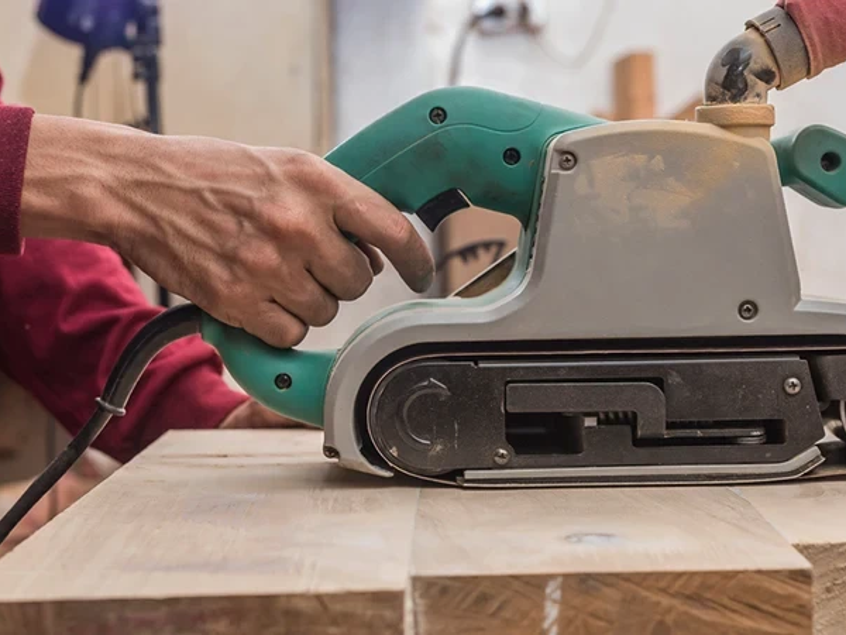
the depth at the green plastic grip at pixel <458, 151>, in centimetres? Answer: 88 cm.
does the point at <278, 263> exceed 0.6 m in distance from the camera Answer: Yes.
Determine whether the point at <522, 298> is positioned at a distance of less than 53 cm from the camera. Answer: No.
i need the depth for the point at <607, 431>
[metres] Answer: 0.84 m.
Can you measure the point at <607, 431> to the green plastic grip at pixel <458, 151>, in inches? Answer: 7 in.
